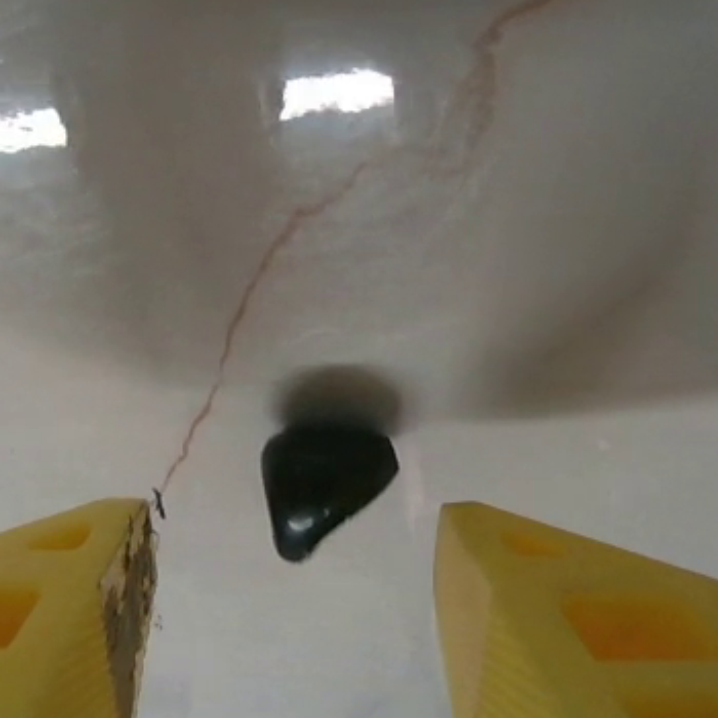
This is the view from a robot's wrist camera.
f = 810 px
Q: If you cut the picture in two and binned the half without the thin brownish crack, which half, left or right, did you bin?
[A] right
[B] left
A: [B] left
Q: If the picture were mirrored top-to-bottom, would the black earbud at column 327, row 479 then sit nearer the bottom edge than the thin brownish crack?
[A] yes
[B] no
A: [B] no
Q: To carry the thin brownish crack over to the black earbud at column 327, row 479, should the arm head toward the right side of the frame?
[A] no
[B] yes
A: [A] no
